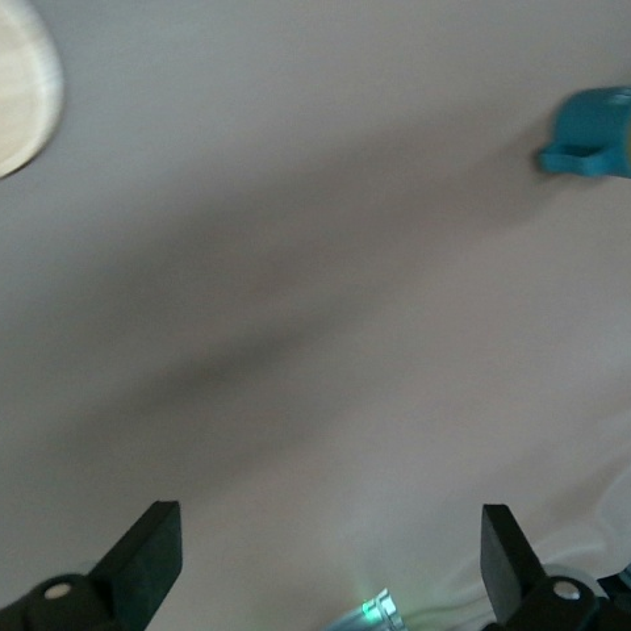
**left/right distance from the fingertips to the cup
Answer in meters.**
0.218 to the right

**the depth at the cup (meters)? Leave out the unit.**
0.406

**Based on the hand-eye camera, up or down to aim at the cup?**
up

